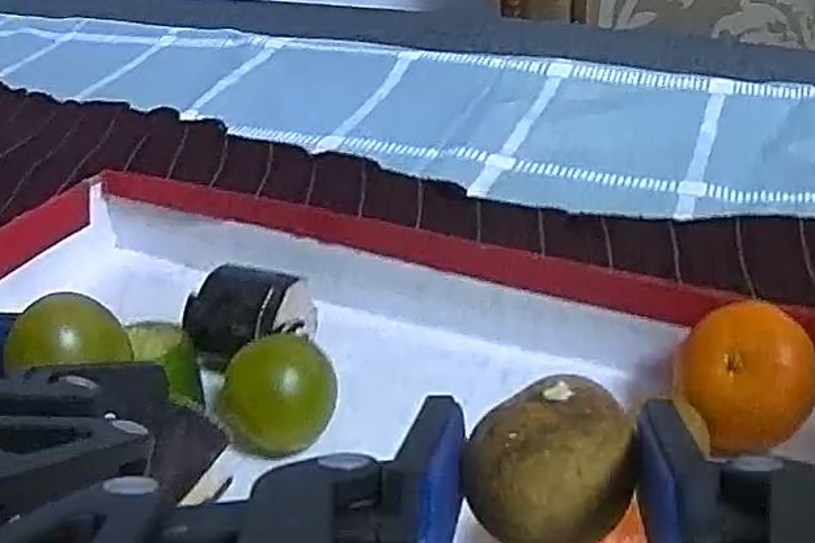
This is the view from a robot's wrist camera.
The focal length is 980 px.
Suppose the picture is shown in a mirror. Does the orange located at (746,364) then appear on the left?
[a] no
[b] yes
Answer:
b
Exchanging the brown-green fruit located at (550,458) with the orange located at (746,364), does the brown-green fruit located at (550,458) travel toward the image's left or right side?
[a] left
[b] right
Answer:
b
